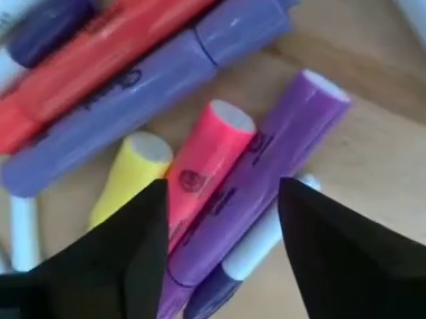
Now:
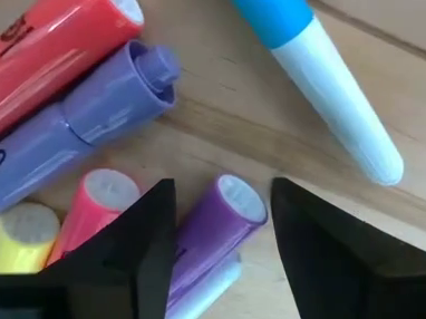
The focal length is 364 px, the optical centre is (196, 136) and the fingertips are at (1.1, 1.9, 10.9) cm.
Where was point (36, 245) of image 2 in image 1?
[155, 164]
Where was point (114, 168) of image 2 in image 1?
[227, 100]
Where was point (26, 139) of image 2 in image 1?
[160, 60]
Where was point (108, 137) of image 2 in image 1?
[233, 58]
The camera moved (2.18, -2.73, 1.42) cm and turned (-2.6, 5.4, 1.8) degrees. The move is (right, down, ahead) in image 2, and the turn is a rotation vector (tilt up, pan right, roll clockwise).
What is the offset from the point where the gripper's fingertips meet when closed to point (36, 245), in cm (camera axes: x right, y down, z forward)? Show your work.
Same point in image 1: (155, 164)
Lens distortion: small
Corrected for the turn = (155, 164) rotated by (2.6, -5.4, -1.8) degrees = (121, 150)
Parallax in y = 150 - 245 = -95 px
Pixels from centre = 150 - 136 = 14 px
Depth = (focal length · move down - pixels from centre · move ahead) / parallax = (364 · (-2.73) - 14 · 1.42) / (-95) = (-993.72 - 19.88) / (-95) = -1013.6 / (-95) = 10.7 cm
Right of the camera = (x - centre x) · depth / focal length = (36 - 196) · 10.7 / 364 = -4.7 cm
Down from the camera = (y - centre y) · depth / focal length = (245 - 136) · 10.7 / 364 = 3.2 cm
Offset = (right, down, depth) - fingertips = (-4.7, 3.2, 10.7) - (1.1, 1.9, 10.9) = (-5.8, 1.3, -0.2) cm
Would closing now pinch that exact spot? no
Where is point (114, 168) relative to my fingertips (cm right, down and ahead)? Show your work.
Same point in image 1: (227, 100)
Lens distortion: small
Corrected for the turn = (227, 100) rotated by (2.6, -5.4, -1.8) degrees = (191, 83)
Parallax in y = 83 - 168 = -85 px
Pixels from centre = 83 - 136 = -53 px
Depth = (focal length · move down - pixels from centre · move ahead) / parallax = (364 · (-2.73) - (-53) · 1.42) / (-85) = (-993.72 - (-75.26)) / (-85) = -918.46 / (-85) = 10.8 cm
Right of the camera = (x - centre x) · depth / focal length = (114 - 196) · 10.8 / 364 = -2.4 cm
Down from the camera = (y - centre y) · depth / focal length = (168 - 136) · 10.8 / 364 = 0.9 cm
Offset = (right, down, depth) - fingertips = (-2.4, 0.9, 10.8) - (1.1, 1.9, 10.9) = (-3.5, -1.0, -0.1) cm
Would closing now pinch that exact spot? maybe
